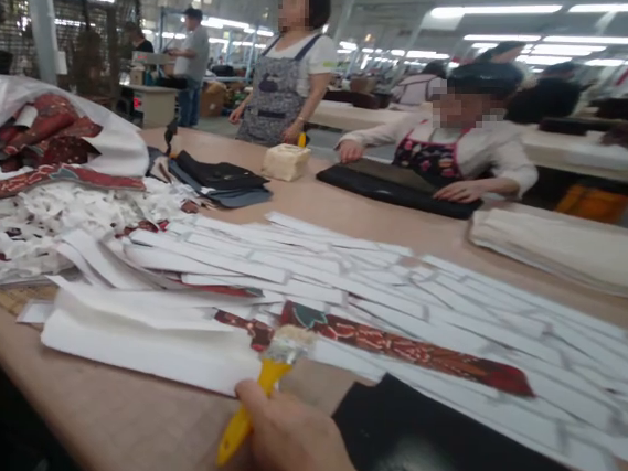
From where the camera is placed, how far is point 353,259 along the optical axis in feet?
2.352

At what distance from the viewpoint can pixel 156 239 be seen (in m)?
0.571

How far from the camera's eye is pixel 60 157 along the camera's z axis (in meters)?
0.528

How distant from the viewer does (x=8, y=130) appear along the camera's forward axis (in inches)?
18.22

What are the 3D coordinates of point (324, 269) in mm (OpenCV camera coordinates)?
(11, 75, 651)

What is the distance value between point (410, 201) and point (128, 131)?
79.8 cm

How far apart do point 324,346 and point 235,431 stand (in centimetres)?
19.9

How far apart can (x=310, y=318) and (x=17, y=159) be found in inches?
24.94

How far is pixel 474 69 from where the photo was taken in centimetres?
118.5

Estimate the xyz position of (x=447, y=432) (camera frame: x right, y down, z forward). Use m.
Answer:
(0.118, 0.260, 0.455)

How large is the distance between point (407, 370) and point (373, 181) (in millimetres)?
759

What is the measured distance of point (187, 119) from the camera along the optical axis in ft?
12.762

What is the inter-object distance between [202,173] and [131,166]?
11.48 inches

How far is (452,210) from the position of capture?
43.38 inches

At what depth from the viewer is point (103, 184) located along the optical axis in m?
0.518

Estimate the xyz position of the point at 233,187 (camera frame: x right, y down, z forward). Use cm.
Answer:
(-19.8, -16.1, 87.1)

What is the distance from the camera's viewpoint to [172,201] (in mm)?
663
